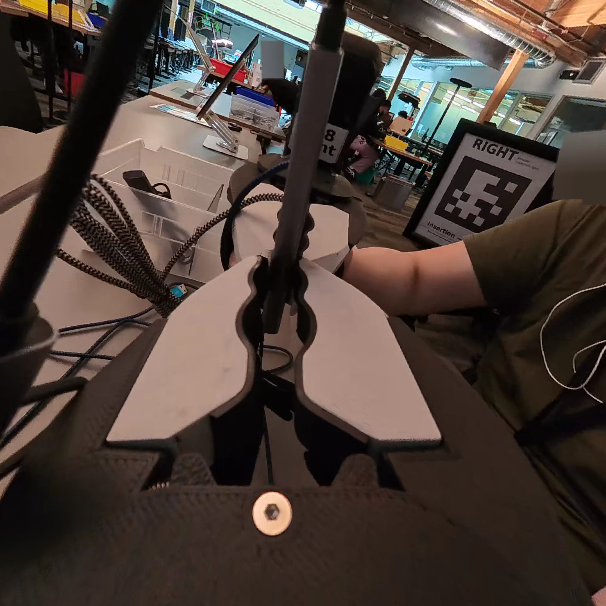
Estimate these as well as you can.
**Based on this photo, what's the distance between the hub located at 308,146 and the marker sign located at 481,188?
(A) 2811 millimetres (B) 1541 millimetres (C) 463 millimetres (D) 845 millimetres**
D

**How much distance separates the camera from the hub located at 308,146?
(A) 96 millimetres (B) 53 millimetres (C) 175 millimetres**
A

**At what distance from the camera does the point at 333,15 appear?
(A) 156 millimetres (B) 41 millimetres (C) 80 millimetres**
C

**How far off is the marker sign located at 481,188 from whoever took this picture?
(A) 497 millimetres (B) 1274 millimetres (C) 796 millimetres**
C

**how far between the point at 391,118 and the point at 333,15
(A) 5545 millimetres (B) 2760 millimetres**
A

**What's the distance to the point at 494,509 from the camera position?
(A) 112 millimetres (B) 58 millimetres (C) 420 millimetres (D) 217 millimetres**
B

